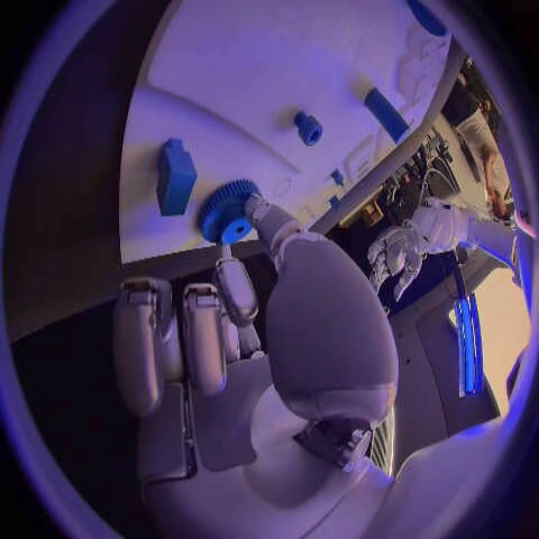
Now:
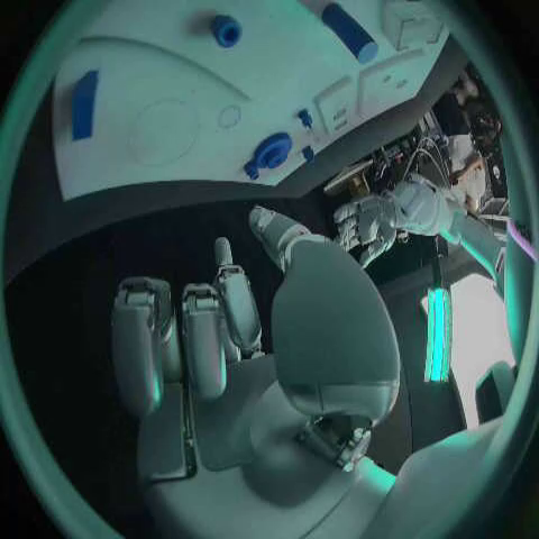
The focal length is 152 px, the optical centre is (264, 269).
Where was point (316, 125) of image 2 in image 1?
[344, 179]
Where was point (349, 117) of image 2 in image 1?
[369, 164]
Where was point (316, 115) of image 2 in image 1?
[344, 171]
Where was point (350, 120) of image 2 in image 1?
[370, 166]
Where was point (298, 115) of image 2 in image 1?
[331, 175]
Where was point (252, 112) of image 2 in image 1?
[299, 181]
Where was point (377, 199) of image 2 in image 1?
[400, 231]
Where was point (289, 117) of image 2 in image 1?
[325, 179]
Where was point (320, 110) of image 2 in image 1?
[348, 167]
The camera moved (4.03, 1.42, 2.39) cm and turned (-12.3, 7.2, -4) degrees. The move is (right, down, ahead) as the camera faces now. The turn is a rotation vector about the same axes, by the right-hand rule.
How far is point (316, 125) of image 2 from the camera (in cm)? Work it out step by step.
Match in image 1: (344, 179)
Lens distortion: too large to triangulate
Depth: about 18.8 cm
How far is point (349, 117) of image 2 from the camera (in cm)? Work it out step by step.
Match in image 1: (369, 164)
Lens distortion: too large to triangulate
Depth: about 18.1 cm
